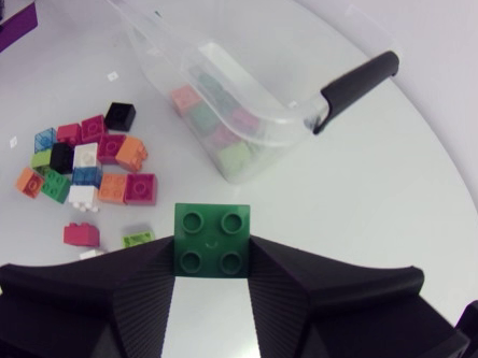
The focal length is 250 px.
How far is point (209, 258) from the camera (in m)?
0.092
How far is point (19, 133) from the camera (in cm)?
30.1
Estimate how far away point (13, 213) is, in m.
0.256
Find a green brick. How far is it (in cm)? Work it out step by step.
Pixel: (211, 240)
Endpoints: (211, 278), (212, 205)
Size in the image = √((212 - 211)² + (278 - 205)²) = 73 px
Real size ≈ 2.9 cm
Depth = focal length · real size / size in the image = 250 · 2.9 / 73 = 9.9 cm
